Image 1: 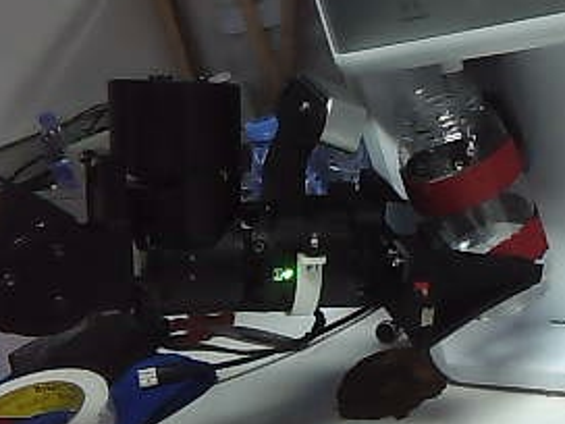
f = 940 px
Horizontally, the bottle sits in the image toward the right.
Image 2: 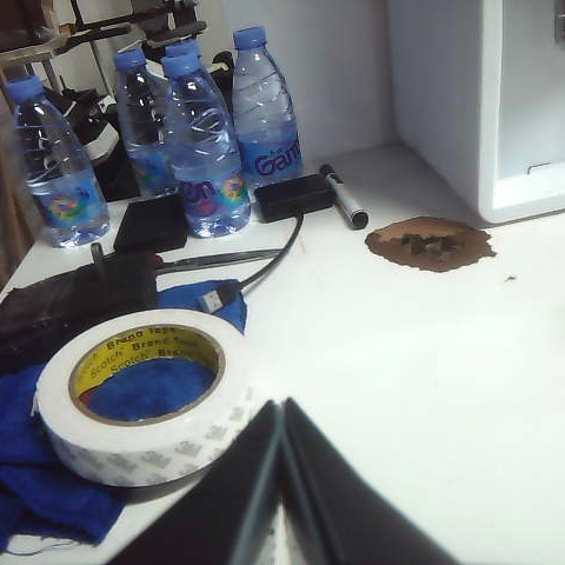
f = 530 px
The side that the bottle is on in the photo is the left.
